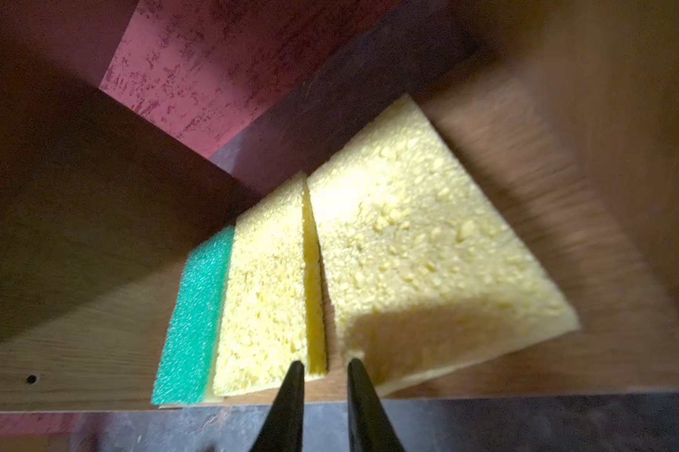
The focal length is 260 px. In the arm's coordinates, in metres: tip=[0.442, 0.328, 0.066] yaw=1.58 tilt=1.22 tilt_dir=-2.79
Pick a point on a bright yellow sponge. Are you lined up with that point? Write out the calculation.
Bright yellow sponge: at (444, 295)
Spot straight below the gripper: (344, 380)
Error right in the image: about 0.045 m
Error up in the image: about 0.021 m
Image right, in the arm's axes = (cos(yaw), sin(yaw)) = (cos(1.58), sin(1.58)) = (-0.009, 1.000)
Image up, in the arm's axes = (-sin(yaw), cos(yaw)) = (-1.000, -0.009)
Move = error right * image right + error up * image up = 0.045 * (-0.009, 1.000) + 0.021 * (-1.000, -0.009) = (-0.021, 0.045) m
Goal = tip + move = (0.442, 0.328) + (-0.021, 0.045) = (0.421, 0.373) m
Length of the move = sqrt((-0.021)^2 + 0.045^2) = 0.050 m
Lined up (within 0.02 m)? 0.050 >= 0.02, so no
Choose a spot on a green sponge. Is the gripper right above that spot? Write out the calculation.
Green sponge: at (187, 359)
Spot straight below the gripper: (344, 380)
Error right in the image: about -0.126 m
Error up in the image: about 0.021 m
Image right, in the arm's axes = (cos(yaw), sin(yaw)) = (cos(1.58), sin(1.58)) = (-0.009, 1.000)
Image up, in the arm's axes = (-sin(yaw), cos(yaw)) = (-1.000, -0.009)
Move = error right * image right + error up * image up = -0.126 * (-0.009, 1.000) + 0.021 * (-1.000, -0.009) = (-0.020, -0.126) m
Goal = tip + move = (0.442, 0.328) + (-0.020, -0.126) = (0.422, 0.202) m
Length of the move = sqrt((-0.020)^2 + (-0.126)^2) = 0.128 m
Lined up (within 0.02 m)? 0.128 >= 0.02, so no
